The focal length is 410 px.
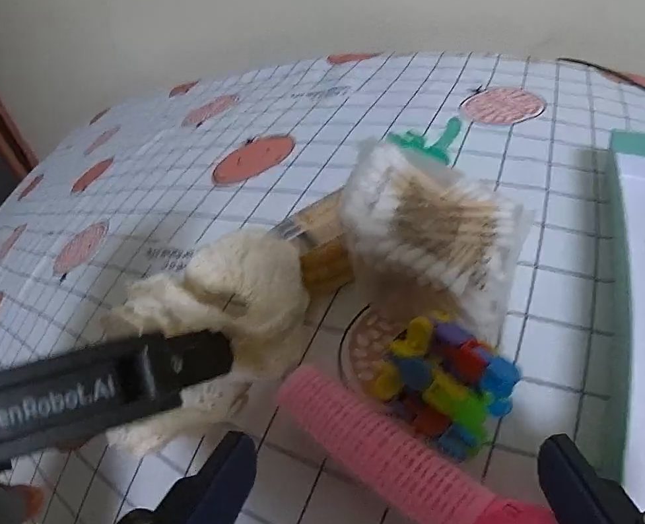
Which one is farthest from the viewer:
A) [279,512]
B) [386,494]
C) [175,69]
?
[175,69]

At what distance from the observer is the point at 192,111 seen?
468mm

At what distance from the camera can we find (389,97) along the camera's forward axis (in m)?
0.326

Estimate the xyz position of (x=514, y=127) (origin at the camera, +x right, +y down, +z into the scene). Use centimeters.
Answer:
(12.7, -9.8, 24.9)

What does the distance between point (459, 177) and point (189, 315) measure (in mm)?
127

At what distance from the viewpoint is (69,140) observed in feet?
2.290

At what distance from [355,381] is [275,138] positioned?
0.769 ft

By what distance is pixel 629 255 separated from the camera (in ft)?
0.401

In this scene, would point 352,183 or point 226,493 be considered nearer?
point 226,493

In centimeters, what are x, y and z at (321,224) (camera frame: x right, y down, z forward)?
(-0.1, -1.7, 18.9)

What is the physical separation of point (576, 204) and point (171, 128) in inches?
17.07

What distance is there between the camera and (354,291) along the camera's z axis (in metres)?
0.190

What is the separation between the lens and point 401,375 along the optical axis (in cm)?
11.9

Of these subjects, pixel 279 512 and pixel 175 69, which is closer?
pixel 279 512

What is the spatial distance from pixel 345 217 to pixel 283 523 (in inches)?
4.65

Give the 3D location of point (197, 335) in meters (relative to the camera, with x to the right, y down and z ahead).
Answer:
(-0.045, 0.025, 0.138)

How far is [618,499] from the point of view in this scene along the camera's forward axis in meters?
0.057

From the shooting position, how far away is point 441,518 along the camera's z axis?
9.1 cm

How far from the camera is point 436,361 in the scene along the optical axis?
120 mm

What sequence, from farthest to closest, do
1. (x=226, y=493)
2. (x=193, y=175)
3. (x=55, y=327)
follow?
1. (x=193, y=175)
2. (x=55, y=327)
3. (x=226, y=493)

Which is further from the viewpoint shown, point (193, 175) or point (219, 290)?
point (193, 175)

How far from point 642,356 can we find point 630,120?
8.22 inches

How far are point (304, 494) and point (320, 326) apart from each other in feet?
0.247
